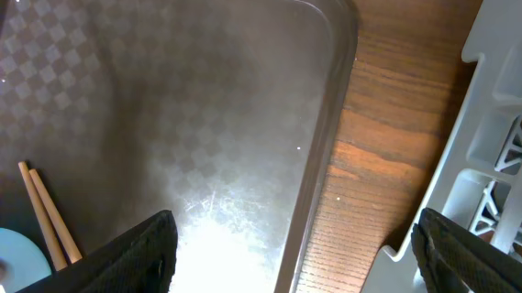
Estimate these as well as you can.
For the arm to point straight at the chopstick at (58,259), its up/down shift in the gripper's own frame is 0.13 meters down.
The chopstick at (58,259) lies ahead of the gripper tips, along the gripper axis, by 0.10 meters.
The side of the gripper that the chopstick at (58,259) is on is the left.
